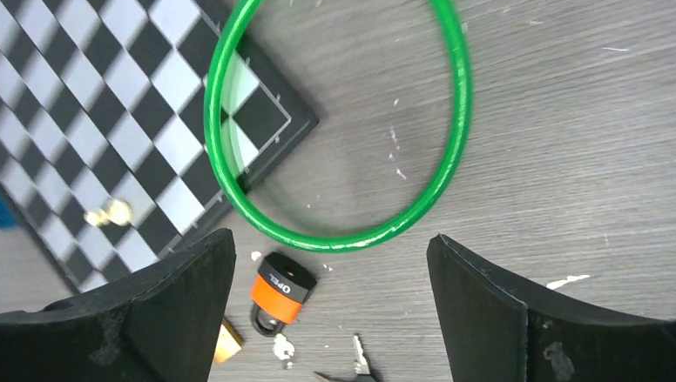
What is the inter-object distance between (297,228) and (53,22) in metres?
0.283

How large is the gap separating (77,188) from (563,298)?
1.311ft

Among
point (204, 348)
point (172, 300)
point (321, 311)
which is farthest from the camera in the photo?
point (321, 311)

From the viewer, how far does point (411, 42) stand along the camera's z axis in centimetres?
25.6

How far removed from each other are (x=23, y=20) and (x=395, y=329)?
42.5 centimetres

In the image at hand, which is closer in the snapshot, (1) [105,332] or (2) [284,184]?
(1) [105,332]

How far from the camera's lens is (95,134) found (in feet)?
1.092

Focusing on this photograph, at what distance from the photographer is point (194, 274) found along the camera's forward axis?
4.21 inches

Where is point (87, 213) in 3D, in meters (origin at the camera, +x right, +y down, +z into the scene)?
(-0.235, 0.021, 0.351)

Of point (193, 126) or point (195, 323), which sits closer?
point (195, 323)

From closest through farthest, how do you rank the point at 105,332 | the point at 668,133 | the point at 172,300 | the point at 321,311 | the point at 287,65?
1. the point at 105,332
2. the point at 172,300
3. the point at 668,133
4. the point at 287,65
5. the point at 321,311

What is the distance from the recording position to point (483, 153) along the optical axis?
0.827ft

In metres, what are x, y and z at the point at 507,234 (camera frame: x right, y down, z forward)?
(0.115, 0.030, 0.254)

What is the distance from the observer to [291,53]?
284 mm

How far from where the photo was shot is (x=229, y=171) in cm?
27.8

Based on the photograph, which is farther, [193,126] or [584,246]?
[193,126]

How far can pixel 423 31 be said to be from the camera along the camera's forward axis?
0.253m

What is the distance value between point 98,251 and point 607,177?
1.370ft

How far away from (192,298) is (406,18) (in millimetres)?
227

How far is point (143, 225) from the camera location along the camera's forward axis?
33.0 cm

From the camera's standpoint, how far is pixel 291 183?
30.0 cm

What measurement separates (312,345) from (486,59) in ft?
0.841

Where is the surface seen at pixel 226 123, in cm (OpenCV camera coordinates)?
(-8.4, -5.1, 28.4)
